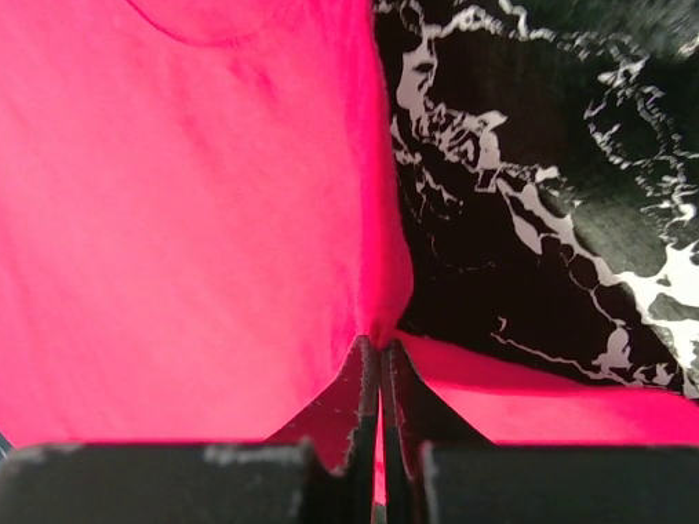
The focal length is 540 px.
So how far away from us is pixel (x=669, y=21) in this picture? Measure in cm. Reply in plain English. Measured from the camera, pixel (x=669, y=21) is 14.4 centimetres away.
So how far away from us is pixel (x=433, y=366) in this picture? Measure in cm. Reply in plain English. Measured from the camera, pixel (x=433, y=366) is 21.9 centimetres away.
So how far away from us is pixel (x=120, y=230) in this picture? Measure in cm. Reply in plain English. Measured from the camera, pixel (x=120, y=230) is 32.8 centimetres away.
So how far away from us is pixel (x=268, y=190) in this picture? Measure in cm. Reply in plain English. Measured from the camera, pixel (x=268, y=190) is 24.9 centimetres away.
So how far away from us is pixel (x=469, y=290) in this picture? Measure in cm. Reply in plain English. Measured from the camera, pixel (x=469, y=290) is 21.3 centimetres away.
So how far away from us is pixel (x=69, y=406) in this picture? Measure in cm. Reply in plain English. Measured from the camera, pixel (x=69, y=406) is 48.3 centimetres away.
So how far away from us is pixel (x=605, y=90) in this picture? Measure in cm. Reply in plain English. From the lens, pixel (x=605, y=90) is about 15.9 centimetres away.
